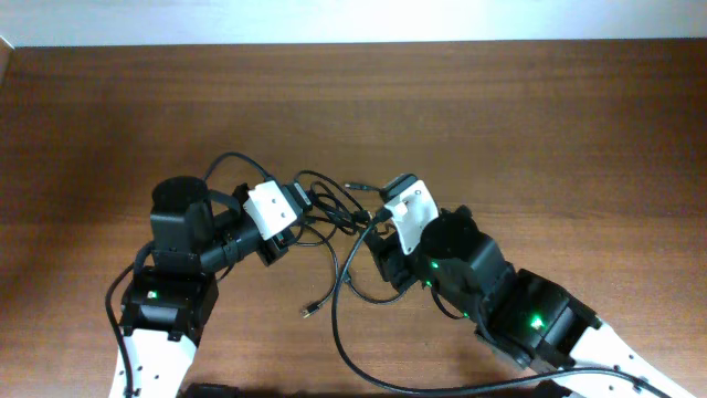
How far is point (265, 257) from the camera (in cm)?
64.9
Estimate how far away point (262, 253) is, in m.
0.652
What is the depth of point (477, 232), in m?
0.463
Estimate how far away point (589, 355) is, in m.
0.446
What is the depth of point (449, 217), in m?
0.489
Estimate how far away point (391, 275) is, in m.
0.582
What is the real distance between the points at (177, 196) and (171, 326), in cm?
13.3
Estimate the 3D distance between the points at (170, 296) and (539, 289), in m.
0.364
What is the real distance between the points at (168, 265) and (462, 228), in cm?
31.5
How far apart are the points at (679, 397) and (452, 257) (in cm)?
22.2
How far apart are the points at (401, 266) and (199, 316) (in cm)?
22.8
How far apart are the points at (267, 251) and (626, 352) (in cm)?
40.5
